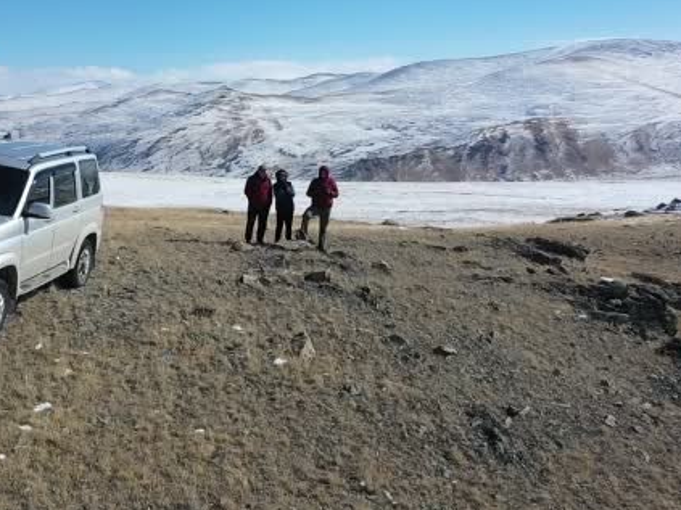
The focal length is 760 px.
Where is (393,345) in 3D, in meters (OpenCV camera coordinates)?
(0.90, 1.58, 13.47)

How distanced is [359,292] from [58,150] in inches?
269

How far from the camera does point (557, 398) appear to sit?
12.9 meters

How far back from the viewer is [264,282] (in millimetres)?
15526

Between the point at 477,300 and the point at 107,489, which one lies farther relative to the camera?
the point at 477,300

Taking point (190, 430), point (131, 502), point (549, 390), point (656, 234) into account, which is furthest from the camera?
point (656, 234)

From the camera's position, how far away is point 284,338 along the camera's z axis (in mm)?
12691

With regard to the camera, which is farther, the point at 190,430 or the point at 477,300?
the point at 477,300

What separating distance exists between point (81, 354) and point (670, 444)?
8961 mm

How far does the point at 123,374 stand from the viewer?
1020 centimetres

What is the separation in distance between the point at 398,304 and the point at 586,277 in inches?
327

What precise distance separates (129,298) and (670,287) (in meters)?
16.4

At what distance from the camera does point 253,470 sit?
28.2 ft

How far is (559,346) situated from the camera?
15.7 meters

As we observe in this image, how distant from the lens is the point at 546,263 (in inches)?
933

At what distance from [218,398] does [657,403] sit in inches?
317

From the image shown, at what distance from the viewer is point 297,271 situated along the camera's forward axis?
56.0 feet

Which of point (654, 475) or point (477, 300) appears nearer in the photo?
point (654, 475)

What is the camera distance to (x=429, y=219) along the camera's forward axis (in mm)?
62099

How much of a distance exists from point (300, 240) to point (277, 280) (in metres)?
6.09

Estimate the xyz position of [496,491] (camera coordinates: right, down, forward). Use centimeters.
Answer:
(188, 288, 957)

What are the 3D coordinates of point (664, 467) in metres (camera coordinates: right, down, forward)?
(4.53, 3.00, 11.38)

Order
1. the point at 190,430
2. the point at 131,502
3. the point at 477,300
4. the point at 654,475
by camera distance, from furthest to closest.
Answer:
1. the point at 477,300
2. the point at 654,475
3. the point at 190,430
4. the point at 131,502
